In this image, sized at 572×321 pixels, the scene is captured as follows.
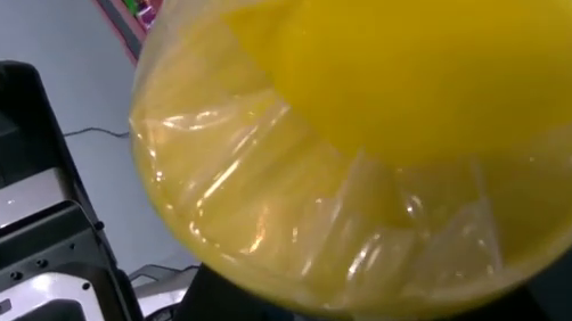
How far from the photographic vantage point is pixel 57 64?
1.635 meters

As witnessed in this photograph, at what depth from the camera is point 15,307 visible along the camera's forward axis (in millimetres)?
383

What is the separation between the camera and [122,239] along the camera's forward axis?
1.266m

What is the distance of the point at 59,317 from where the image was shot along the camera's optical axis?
380 millimetres

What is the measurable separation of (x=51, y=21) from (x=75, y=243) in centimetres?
167.3

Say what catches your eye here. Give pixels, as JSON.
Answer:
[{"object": "lid", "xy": [402, 132]}]

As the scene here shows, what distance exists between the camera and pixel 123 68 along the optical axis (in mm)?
1638

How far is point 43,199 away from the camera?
43.1 centimetres

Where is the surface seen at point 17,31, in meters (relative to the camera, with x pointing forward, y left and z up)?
(1.667, 1.134, 0.548)

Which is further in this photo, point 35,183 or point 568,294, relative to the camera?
point 35,183

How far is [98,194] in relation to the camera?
1365 millimetres

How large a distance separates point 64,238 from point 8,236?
0.051m

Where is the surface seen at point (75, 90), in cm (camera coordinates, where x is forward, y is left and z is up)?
(159.2, 85.7, 28.6)

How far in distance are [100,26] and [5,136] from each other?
57.49 inches

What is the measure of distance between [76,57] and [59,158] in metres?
1.410

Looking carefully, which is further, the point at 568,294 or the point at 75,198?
the point at 75,198

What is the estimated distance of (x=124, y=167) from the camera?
4.565 ft
